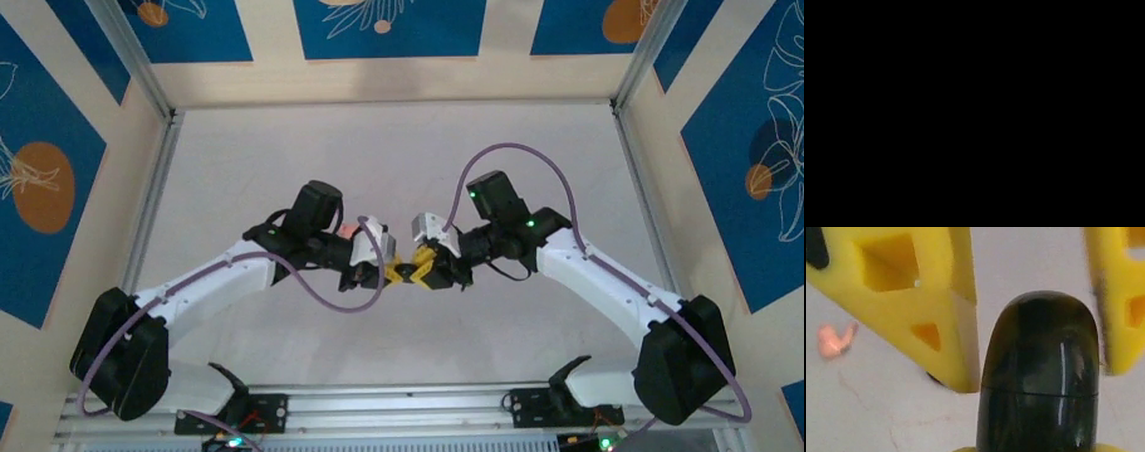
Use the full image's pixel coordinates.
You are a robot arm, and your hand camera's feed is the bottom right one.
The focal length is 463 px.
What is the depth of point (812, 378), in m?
0.304
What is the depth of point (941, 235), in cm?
8.3
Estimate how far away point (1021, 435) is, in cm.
6.9
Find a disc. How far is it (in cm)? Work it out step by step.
Position in the image: (1038, 417)
Edges: (979, 417), (1096, 425)
Size in the image = sqrt((1096 - 979)^2 + (425 - 417)^2) = 117 px
Physical size ≈ 1.9 cm
Depth = focal length * physical size / size in the image = 463 * 1.9 / 117 = 7.5 cm
